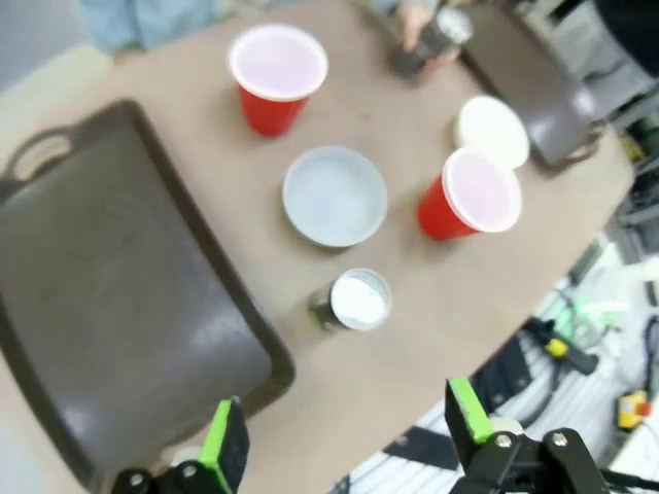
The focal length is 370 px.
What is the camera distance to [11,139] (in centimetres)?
32.4

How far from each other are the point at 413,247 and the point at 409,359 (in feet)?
0.466

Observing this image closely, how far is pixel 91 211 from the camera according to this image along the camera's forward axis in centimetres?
35.0

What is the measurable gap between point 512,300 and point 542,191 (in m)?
0.183

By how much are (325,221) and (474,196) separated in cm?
16.7

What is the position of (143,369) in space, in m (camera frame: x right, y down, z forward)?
(-0.184, 0.119, 0.344)

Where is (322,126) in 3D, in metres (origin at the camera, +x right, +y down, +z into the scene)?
(0.002, -0.165, 0.459)

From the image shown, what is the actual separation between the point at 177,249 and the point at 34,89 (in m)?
0.297

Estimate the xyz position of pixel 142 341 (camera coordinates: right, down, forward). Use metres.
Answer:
(-0.185, 0.089, 0.350)

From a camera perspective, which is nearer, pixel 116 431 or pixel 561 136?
pixel 116 431

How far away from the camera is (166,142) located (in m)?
0.393

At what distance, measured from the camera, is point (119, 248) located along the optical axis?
1.162ft

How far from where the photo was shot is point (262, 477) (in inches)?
14.38

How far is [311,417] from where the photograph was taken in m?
0.398

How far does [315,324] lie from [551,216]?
1.340 feet

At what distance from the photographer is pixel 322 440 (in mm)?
396

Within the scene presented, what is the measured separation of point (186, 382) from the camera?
358 mm

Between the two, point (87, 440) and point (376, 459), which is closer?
point (87, 440)

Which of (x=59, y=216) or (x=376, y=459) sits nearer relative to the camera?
(x=59, y=216)

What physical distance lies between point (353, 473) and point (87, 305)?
46.7 cm

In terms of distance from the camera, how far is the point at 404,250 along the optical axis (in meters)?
0.462
